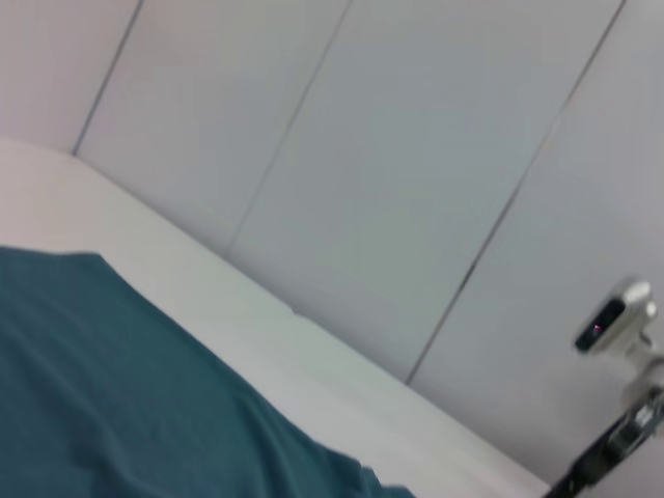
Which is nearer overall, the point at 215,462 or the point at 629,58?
the point at 215,462

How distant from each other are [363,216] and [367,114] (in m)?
0.159

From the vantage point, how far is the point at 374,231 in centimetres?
98.2

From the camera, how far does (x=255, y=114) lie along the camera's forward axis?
106.5cm

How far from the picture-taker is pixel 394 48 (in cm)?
97.6

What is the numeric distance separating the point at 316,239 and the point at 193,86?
35.7 centimetres

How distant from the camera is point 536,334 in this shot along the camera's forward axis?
2.912 ft

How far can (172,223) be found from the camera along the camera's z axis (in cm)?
112.0

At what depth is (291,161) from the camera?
1.040m

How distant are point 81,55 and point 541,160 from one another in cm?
78.5

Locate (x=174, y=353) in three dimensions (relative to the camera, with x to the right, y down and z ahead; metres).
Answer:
(-0.147, 0.098, 0.619)

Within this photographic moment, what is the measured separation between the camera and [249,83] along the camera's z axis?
107.0 cm

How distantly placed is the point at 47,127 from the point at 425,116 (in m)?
0.668

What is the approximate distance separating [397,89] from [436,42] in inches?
3.45

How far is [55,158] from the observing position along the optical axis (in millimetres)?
1121

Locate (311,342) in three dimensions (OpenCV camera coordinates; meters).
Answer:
(-0.019, 0.125, 0.879)

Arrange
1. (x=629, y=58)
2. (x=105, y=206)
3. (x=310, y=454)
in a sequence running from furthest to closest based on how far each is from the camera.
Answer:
1. (x=105, y=206)
2. (x=629, y=58)
3. (x=310, y=454)

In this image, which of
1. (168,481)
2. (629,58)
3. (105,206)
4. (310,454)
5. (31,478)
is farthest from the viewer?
(105,206)

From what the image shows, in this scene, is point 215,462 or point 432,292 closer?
point 215,462

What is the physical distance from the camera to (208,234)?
1097 millimetres

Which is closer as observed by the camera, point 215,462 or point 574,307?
point 215,462

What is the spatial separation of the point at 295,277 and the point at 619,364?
0.490 metres

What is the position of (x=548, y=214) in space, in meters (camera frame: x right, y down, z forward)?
(0.310, -0.055, 0.887)
